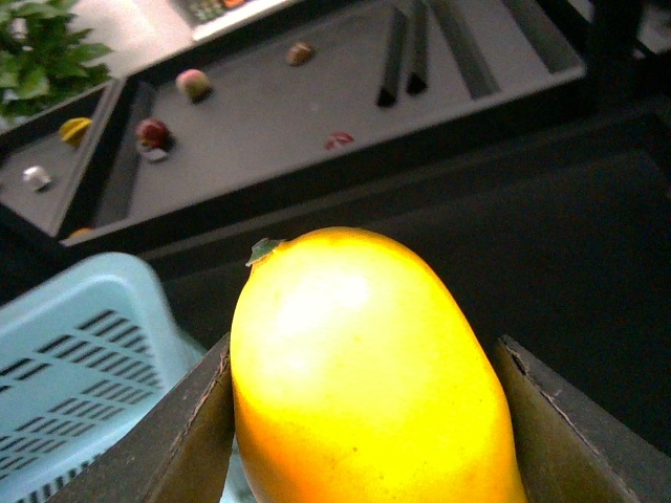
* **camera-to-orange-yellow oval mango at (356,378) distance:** 2.9in
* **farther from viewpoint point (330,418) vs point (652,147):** Point (652,147)
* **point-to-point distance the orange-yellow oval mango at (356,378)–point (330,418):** 0.3in
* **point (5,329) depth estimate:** 9.5in
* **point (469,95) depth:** 31.7in
